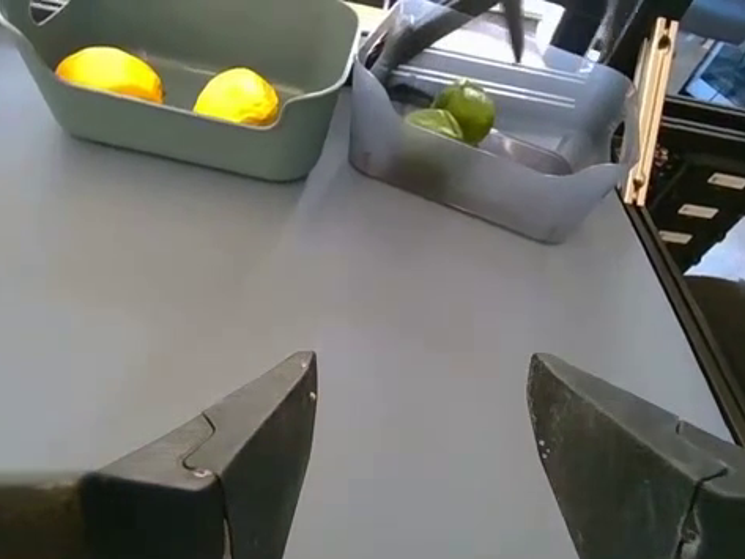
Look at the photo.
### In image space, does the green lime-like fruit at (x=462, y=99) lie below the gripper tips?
no

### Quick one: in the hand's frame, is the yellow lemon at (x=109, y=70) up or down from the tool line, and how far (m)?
up: 0.076

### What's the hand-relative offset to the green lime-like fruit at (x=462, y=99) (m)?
right: 0.053, up: 0.059, forward: 0.321

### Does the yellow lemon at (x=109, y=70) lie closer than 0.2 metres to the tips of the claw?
no

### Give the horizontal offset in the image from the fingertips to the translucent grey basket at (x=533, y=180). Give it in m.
right: 0.093

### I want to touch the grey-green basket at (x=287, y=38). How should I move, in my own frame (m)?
left: 0.081, up: 0.103, forward: 0.337

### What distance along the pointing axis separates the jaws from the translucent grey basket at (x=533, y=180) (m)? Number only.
0.249

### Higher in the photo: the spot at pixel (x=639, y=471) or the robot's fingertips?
the robot's fingertips

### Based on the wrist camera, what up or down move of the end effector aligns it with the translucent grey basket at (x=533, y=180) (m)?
up: 0.008

